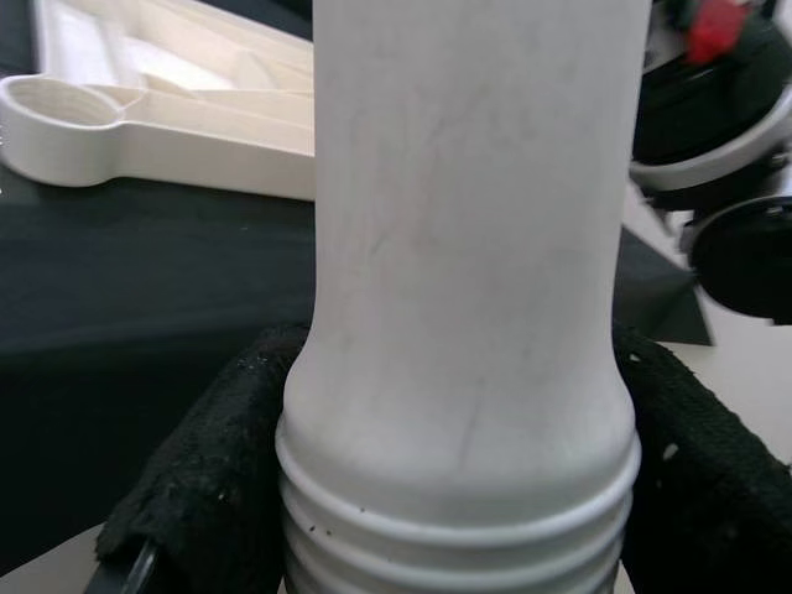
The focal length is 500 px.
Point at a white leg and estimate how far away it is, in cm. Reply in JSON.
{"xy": [458, 444], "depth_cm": 5.4}
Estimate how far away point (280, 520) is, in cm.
6.6
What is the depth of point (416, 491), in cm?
5.4
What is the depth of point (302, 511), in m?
0.061
